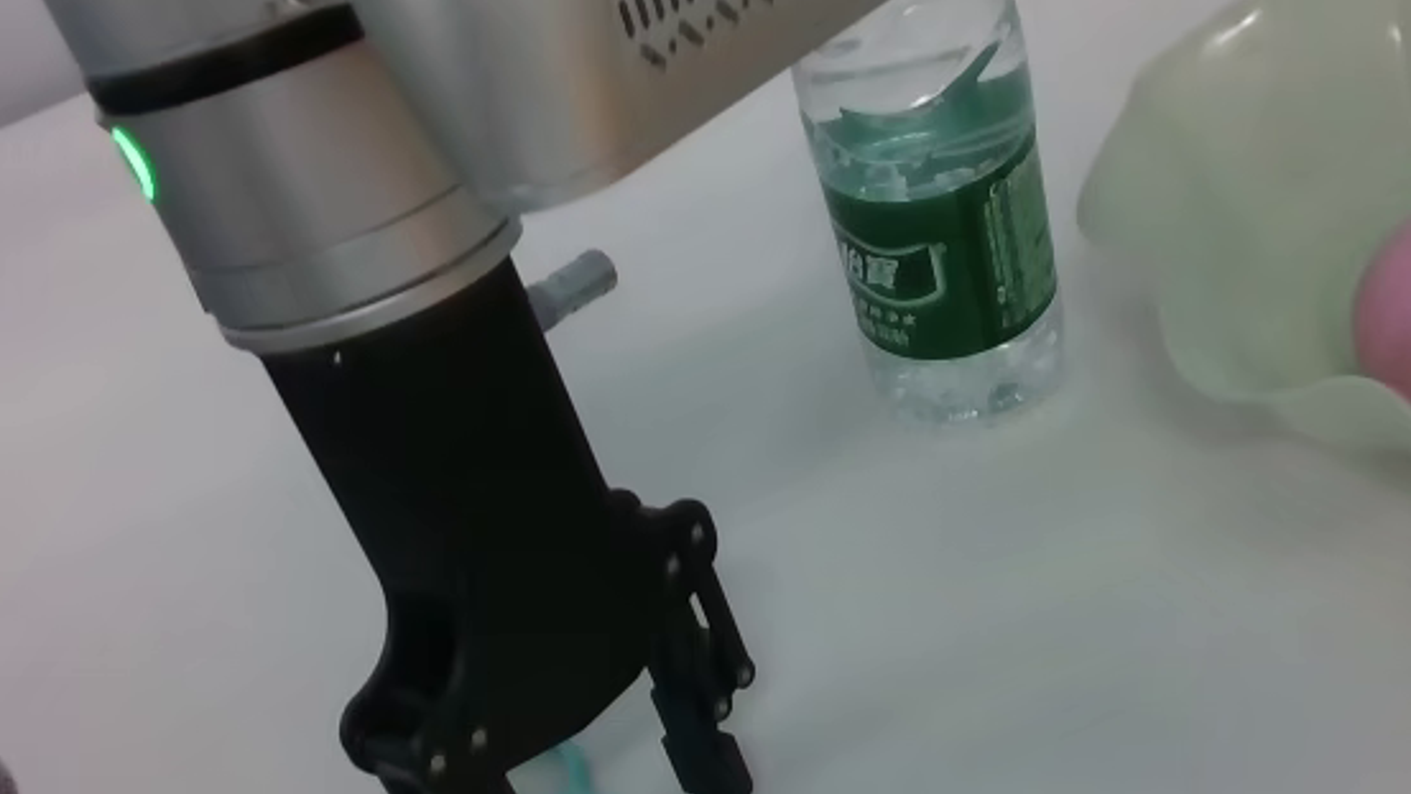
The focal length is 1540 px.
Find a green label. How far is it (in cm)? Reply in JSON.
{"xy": [952, 274], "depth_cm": 40.8}
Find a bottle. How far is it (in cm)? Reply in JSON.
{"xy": [919, 105], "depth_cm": 37.8}
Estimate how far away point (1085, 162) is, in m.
0.527
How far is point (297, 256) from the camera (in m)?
0.243
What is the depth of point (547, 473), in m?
0.280
